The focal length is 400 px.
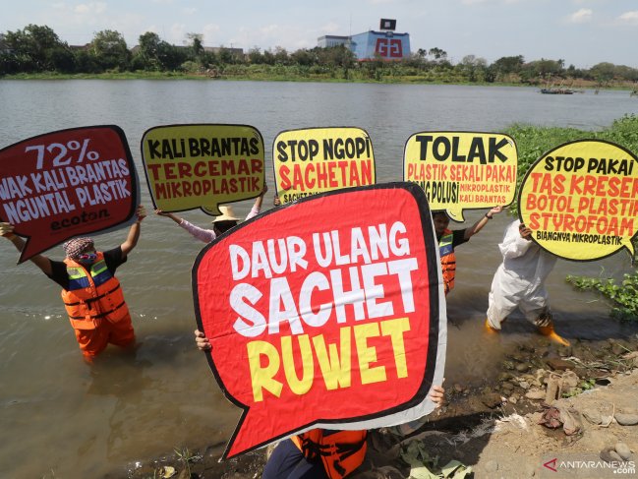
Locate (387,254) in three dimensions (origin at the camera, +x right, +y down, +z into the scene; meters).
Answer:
(0.42, 0.09, 2.42)

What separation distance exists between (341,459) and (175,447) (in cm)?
226

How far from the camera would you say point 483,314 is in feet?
21.7

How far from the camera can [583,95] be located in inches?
2691

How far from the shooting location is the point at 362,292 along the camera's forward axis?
7.99 ft

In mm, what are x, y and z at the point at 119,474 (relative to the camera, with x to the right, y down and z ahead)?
(-2013, 2373, 4068)

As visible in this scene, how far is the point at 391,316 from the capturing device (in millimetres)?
2446

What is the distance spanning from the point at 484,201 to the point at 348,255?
10.1 ft

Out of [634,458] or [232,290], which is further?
[634,458]

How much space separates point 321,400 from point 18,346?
5599mm

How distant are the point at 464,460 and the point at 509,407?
1.46 metres

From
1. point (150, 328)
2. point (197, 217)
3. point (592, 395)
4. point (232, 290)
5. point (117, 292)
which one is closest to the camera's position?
point (232, 290)

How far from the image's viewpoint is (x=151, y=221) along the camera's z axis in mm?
10226

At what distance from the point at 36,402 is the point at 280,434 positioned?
419cm

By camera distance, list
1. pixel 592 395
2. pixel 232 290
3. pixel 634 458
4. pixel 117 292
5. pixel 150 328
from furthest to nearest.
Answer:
1. pixel 150 328
2. pixel 117 292
3. pixel 592 395
4. pixel 634 458
5. pixel 232 290

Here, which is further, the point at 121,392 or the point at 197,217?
the point at 197,217

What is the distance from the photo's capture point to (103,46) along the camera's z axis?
230 ft

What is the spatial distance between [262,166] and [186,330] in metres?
2.98

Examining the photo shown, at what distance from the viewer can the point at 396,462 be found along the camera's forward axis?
11.2 feet

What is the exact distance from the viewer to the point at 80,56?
62939 millimetres

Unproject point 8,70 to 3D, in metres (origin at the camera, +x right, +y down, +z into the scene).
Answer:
(-44.11, -24.03, 57.59)

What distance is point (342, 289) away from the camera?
7.99 ft

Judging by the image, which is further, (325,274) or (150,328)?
(150,328)
